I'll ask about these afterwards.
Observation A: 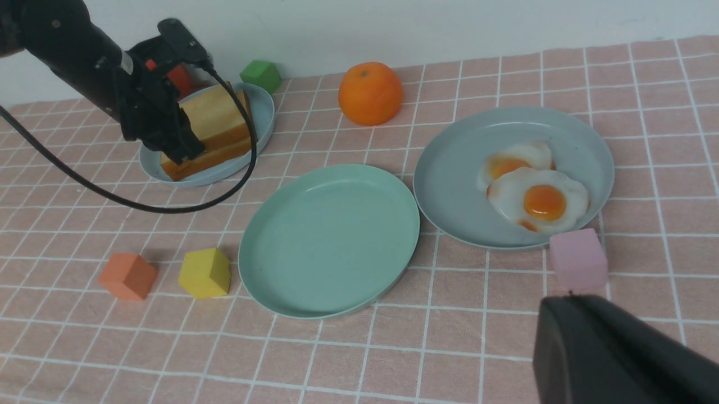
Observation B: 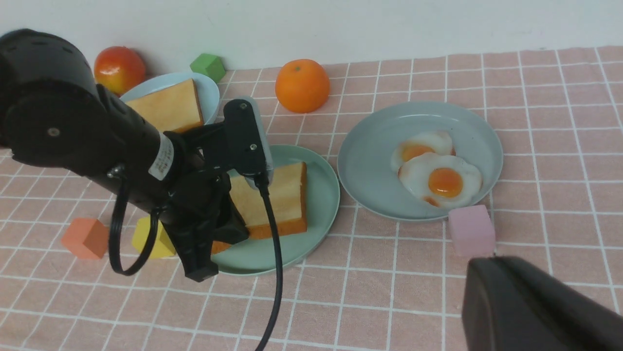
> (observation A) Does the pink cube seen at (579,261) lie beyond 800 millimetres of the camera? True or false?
False
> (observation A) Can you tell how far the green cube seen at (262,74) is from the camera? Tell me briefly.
About 693 millimetres.
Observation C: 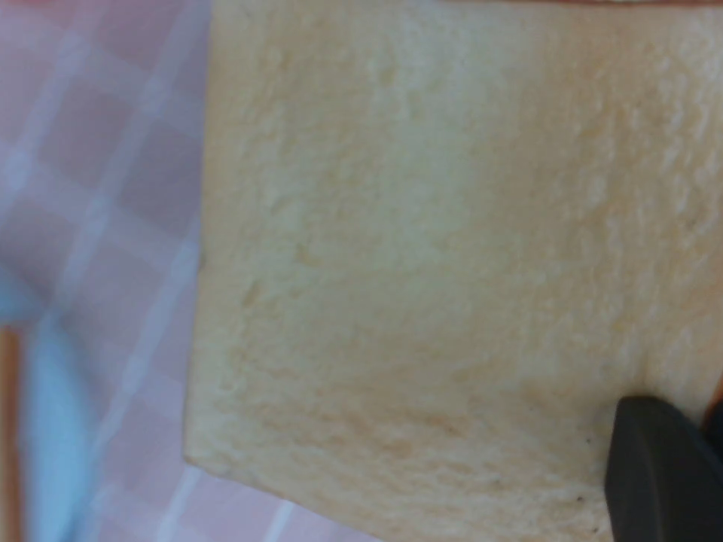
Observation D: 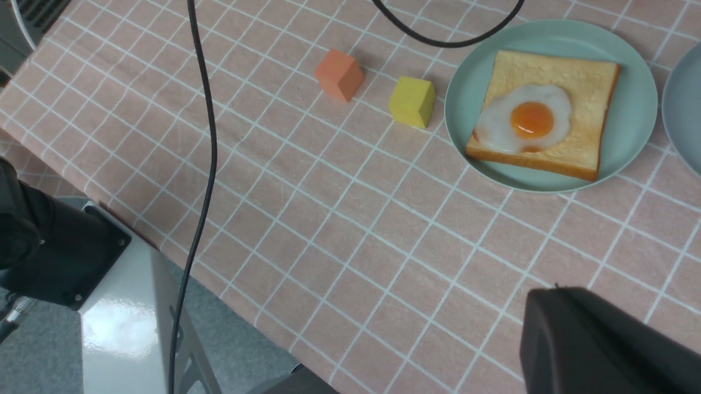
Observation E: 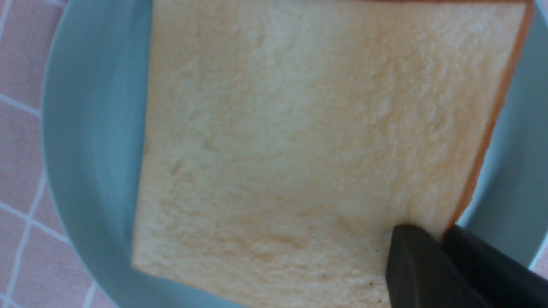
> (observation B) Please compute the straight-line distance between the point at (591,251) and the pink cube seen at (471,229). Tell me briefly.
Best guess: 113 millimetres.
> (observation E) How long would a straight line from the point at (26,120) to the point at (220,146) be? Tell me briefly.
~105 millimetres
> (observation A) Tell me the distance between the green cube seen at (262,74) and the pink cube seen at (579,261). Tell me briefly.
approx 484 millimetres
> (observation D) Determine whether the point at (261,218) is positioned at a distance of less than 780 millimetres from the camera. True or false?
True
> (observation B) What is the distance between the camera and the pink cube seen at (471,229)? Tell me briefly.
Maybe 417 millimetres.
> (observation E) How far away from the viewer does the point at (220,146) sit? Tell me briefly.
It's about 116 millimetres away.
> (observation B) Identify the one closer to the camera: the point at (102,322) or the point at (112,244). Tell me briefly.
The point at (112,244), it seems.
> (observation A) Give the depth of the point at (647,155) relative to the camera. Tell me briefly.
Roughly 486 millimetres.
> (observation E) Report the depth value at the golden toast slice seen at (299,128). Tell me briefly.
Its depth is about 111 millimetres.
